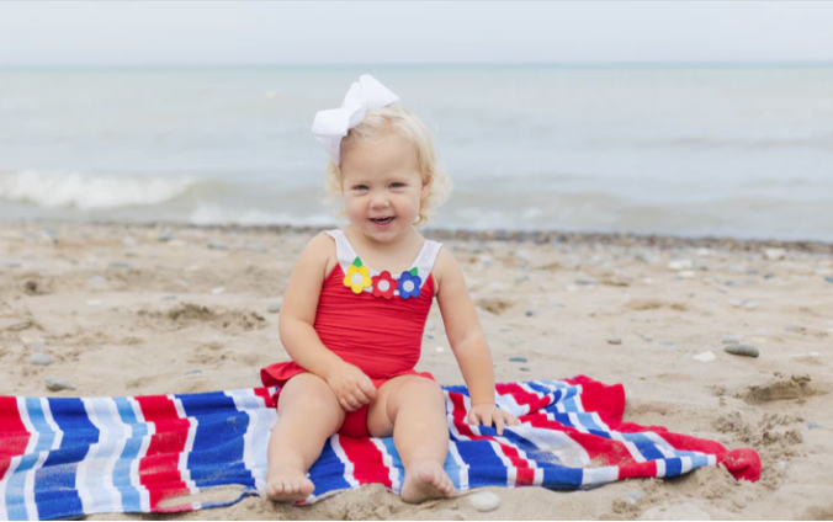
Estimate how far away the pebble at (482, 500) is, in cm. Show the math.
Opposite edges: (469, 501), (500, 501)
Physical size ≈ 9.9 cm
Apparent size = 500 − 469 = 31 px
Focal length ≈ 760 px
Depth = focal length × physical size / apparent size = 760 × 9.9 / 31 = 242.7 cm
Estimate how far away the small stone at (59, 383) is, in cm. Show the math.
Opposite edges: (44, 383), (74, 386)
Physical size ≈ 14.0 cm
Apparent size = √((74 − 44)² + (386 − 383)²) = 30 px
Depth = focal length × physical size / apparent size = 760 × 14.0 / 30 = 354.7 cm
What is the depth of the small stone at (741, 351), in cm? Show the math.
Opposite edges: (723, 348), (759, 353)
Physical size ≈ 18.9 cm
Apparent size = √((759 − 723)² + (353 − 348)²) = 36 px
Depth = focal length × physical size / apparent size = 760 × 18.9 / 36 = 399.0 cm
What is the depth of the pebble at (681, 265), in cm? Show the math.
Opposite edges: (667, 266), (692, 263)
Physical size ≈ 23.6 cm
Apparent size = √((692 − 667)² + (266 − 263)²) = 25 px
Depth = focal length × physical size / apparent size = 760 × 23.6 / 25 = 717.4 cm
